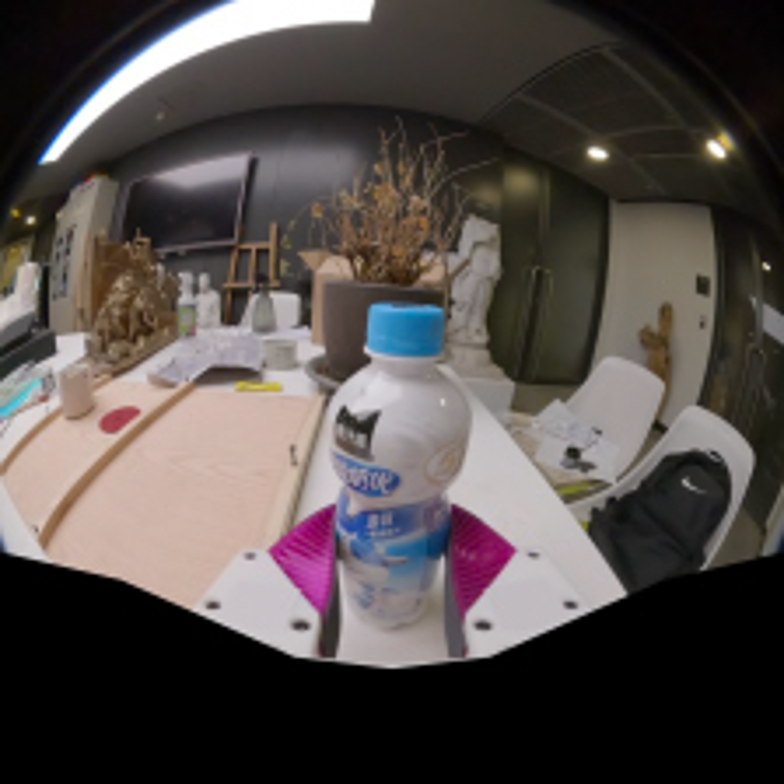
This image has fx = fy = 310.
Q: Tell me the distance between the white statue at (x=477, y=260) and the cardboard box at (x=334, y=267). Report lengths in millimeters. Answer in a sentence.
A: Measured point to point, the white statue at (x=477, y=260) and the cardboard box at (x=334, y=267) are 1590 mm apart.
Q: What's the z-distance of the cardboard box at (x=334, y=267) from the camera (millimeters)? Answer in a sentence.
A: Relative to the camera, the cardboard box at (x=334, y=267) sits at a depth of 841 mm.
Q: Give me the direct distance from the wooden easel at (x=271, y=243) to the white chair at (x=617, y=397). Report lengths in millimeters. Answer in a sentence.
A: The distance of the wooden easel at (x=271, y=243) from the white chair at (x=617, y=397) is about 2553 mm.
